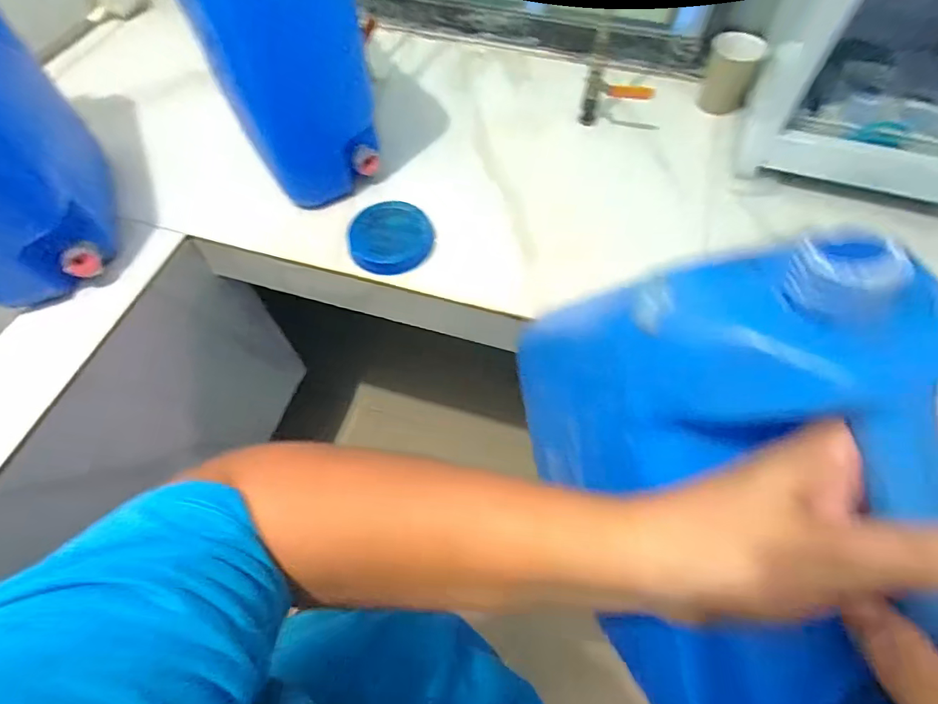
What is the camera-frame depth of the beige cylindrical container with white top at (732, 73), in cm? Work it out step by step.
Edges: (743, 31), (722, 114)
True size parallel to the image plane: about 14.2 cm
Size in the image = sqrt((743 - 722)^2 + (114 - 31)^2) = 86 px
Focal length: about 490 px
Depth = focal length * true size / size in the image = 490 * 14.2 / 86 = 80.9 cm
